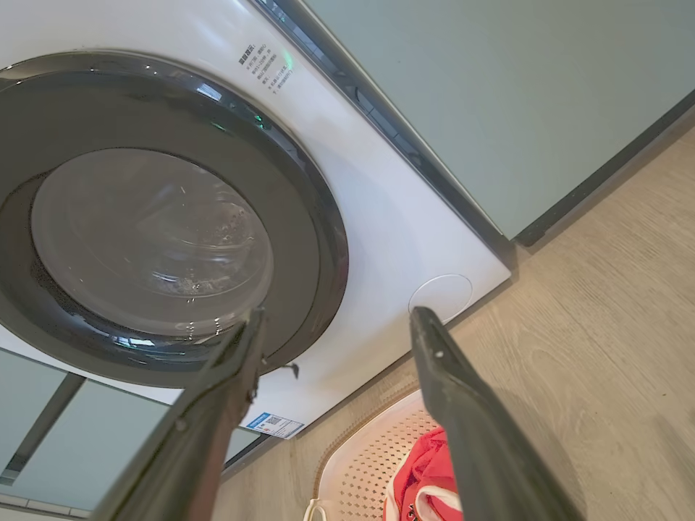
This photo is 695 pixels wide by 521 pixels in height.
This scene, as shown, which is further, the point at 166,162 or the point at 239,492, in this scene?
the point at 239,492

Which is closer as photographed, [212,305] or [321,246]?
[321,246]

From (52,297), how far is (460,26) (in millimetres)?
629

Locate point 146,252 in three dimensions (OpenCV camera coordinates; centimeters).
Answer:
(-29.3, -1.1, 50.8)

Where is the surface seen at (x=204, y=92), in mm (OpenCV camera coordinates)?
(-135, -158, 329)

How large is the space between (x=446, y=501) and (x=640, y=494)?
0.676 ft

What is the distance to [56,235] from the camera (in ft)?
1.507

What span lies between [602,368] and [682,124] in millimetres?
420

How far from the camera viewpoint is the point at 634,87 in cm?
46.8

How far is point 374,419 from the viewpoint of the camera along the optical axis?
0.509 m

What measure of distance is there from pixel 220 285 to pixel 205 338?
92 millimetres

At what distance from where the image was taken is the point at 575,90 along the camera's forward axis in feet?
1.498

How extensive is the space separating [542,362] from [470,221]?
0.231 m

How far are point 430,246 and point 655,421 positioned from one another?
1.094 ft

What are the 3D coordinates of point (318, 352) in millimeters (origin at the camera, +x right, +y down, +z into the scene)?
(-52, 161, 630)

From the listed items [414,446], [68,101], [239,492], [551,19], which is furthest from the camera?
[239,492]

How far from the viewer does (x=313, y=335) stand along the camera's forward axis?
0.547 m

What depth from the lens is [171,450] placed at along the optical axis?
6.8 centimetres

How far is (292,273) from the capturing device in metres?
0.490

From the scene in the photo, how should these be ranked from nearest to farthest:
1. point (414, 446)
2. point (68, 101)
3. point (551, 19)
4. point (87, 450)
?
point (68, 101)
point (551, 19)
point (414, 446)
point (87, 450)

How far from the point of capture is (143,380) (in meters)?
0.560

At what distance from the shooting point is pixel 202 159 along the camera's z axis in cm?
38.6

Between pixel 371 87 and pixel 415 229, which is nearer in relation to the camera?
pixel 371 87
